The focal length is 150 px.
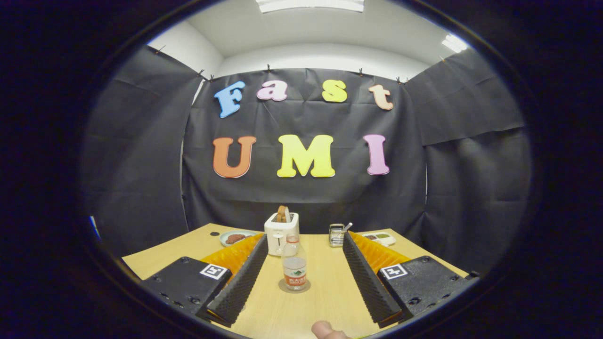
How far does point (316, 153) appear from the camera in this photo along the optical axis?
924 mm

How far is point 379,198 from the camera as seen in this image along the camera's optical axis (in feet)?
2.965

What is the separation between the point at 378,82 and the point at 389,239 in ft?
4.503

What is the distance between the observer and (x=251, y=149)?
0.925 metres

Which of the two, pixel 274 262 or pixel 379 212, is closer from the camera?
pixel 274 262

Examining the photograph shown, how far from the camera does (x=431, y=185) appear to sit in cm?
86.8

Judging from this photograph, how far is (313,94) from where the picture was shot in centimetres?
97.2

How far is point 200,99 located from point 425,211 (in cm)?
210.8

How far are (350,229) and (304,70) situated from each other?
141.9 cm

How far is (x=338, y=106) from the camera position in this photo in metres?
0.968

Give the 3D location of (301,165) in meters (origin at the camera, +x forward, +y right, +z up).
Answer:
(0.915, -0.023, 0.070)

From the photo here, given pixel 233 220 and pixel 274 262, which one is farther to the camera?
pixel 233 220

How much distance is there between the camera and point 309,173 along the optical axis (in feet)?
2.983

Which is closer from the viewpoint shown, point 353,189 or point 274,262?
point 274,262

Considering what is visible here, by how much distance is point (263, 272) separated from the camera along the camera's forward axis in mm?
397

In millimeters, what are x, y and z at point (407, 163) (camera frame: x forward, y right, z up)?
(927, 727, 100)

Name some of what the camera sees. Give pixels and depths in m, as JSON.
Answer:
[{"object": "round coaster", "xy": [283, 287], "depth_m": 0.320}]

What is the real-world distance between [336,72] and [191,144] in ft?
4.360
